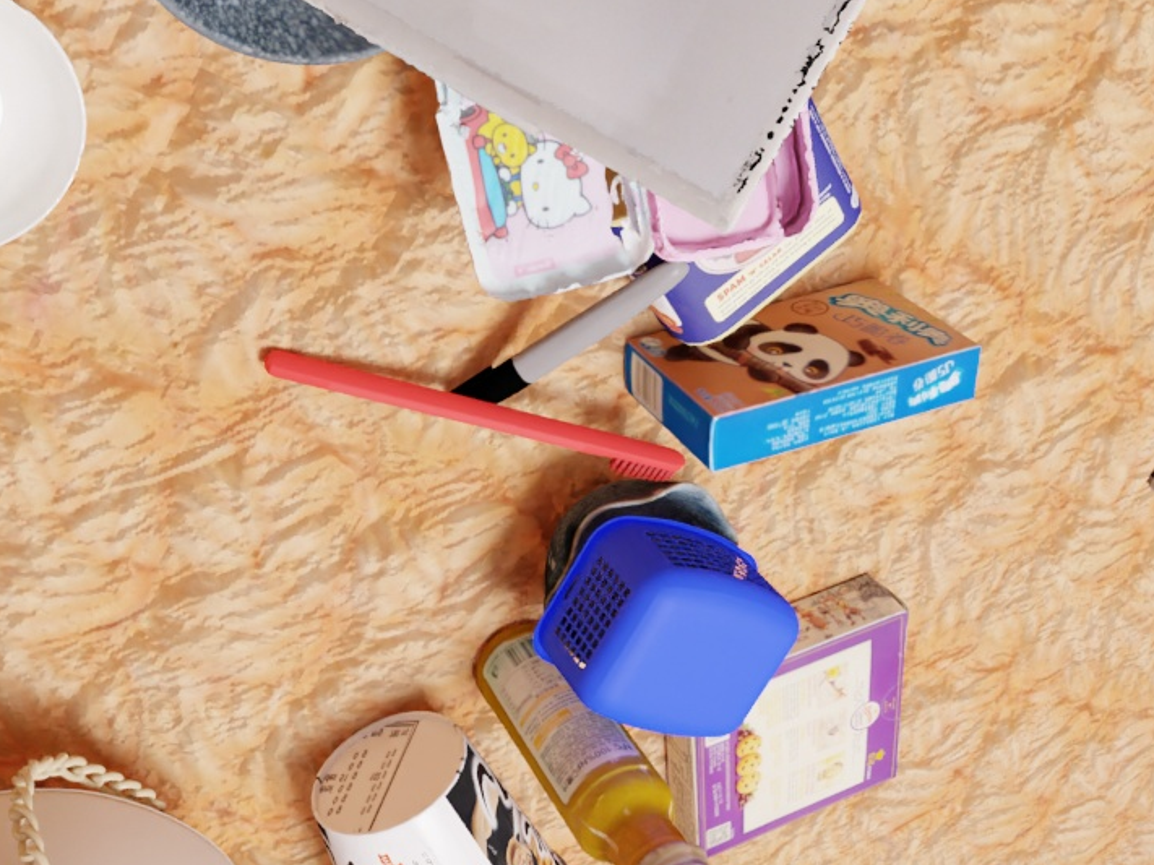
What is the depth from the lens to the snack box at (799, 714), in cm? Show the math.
Edges: (665, 768), (904, 662)
True span across the line of sight ≈ 15.8 cm
Span in pixels = √((904 − 665)² + (768 − 662)²) = 261 px
Focal length ≈ 1490 px
Distance = focal length × true span / span in pixels = 1490 × 15.8 / 261 = 90.2 cm
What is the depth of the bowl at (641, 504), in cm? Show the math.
Edges: (543, 585), (730, 523)
True span across the line of sight ≈ 10.3 cm
Span in pixels = √((730 − 543)² + (585 − 523)²) = 197 px
Distance = focal length × true span / span in pixels = 1490 × 10.3 / 197 = 77.9 cm
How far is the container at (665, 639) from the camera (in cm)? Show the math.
Edges: (568, 567), (768, 685)
True span across the line of sight ≈ 11.4 cm
Span in pixels = √((768 − 568)² + (685 − 567)²) = 232 px
Distance = focal length × true span / span in pixels = 1490 × 11.4 / 232 = 73.2 cm
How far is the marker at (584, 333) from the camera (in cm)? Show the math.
Edges: (470, 397), (687, 267)
True span across the line of sight ≈ 11.6 cm
Span in pixels = √((687 − 470)² + (397 − 267)²) = 253 px
Distance = focal length × true span / span in pixels = 1490 × 11.6 / 253 = 68.3 cm
